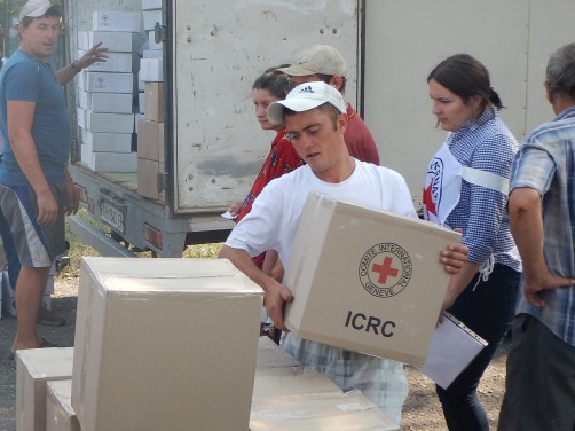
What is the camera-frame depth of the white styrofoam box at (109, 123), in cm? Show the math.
Edge pixels: (78, 120), (134, 124)
True span across the line of sight ≈ 38.3 cm
Apparent span = √((134 − 78)² + (124 − 120)²) = 56 px
Focal length ≈ 1010 px
Depth = focal length × true span ÷ apparent span = 1010 × 38.3 ÷ 56 = 690.8 cm
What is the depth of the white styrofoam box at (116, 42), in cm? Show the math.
Edge pixels: (79, 48), (142, 50)
True span across the line of sight ≈ 41.9 cm
Apparent span = √((142 − 79)² + (50 − 48)²) = 63 px
Depth = focal length × true span ÷ apparent span = 1010 × 41.9 ÷ 63 = 671.7 cm
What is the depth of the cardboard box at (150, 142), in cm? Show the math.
Edge pixels: (150, 120), (150, 160)
True span across the line of sight ≈ 22.5 cm
Apparent span = 160 − 120 = 40 px
Depth = focal length × true span ÷ apparent span = 1010 × 22.5 ÷ 40 = 568.1 cm
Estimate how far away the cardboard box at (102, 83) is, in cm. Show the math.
Edge pixels: (77, 81), (133, 83)
True span across the line of sight ≈ 37.8 cm
Apparent span = √((133 − 77)² + (83 − 81)²) = 56 px
Depth = focal length × true span ÷ apparent span = 1010 × 37.8 ÷ 56 = 681.8 cm
